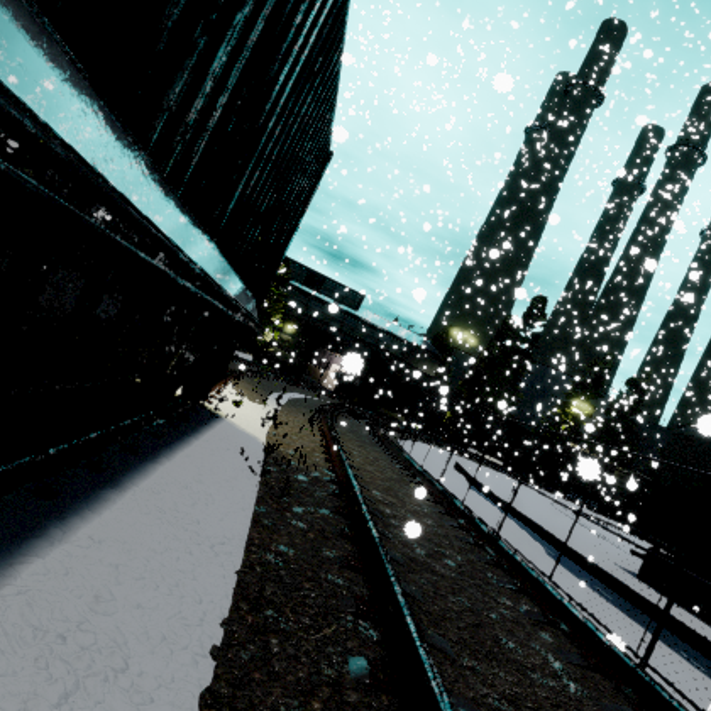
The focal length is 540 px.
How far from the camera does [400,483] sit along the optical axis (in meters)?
9.66

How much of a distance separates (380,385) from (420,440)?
5.97 metres

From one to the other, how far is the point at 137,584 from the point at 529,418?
2583 inches

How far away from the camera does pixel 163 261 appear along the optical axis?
2334 mm

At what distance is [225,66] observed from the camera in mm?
2702

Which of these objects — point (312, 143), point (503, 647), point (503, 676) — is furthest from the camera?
point (312, 143)

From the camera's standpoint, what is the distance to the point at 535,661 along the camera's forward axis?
12.3ft

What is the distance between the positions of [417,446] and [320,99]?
22.5m

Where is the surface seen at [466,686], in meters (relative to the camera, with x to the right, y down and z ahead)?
(0.62, 1.84, 2.90)

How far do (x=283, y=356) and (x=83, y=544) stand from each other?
5093cm

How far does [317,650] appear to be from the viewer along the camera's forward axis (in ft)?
8.56

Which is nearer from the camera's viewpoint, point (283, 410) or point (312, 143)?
point (312, 143)

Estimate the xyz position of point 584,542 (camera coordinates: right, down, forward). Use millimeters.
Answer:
(6372, 5201, 14437)

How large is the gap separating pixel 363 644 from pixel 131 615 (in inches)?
47.9

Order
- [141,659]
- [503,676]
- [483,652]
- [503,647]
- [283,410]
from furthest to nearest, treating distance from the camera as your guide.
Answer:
[283,410] → [503,647] → [483,652] → [503,676] → [141,659]

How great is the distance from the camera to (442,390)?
9.69 m

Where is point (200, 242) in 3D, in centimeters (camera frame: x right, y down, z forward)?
(-87, -63, 317)

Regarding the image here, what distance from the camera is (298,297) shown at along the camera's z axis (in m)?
53.5

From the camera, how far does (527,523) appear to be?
14.3 metres

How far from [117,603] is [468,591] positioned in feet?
11.1

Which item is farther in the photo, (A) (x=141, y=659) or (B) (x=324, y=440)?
(B) (x=324, y=440)

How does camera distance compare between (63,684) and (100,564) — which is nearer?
(63,684)

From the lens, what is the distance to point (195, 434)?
5.91 meters
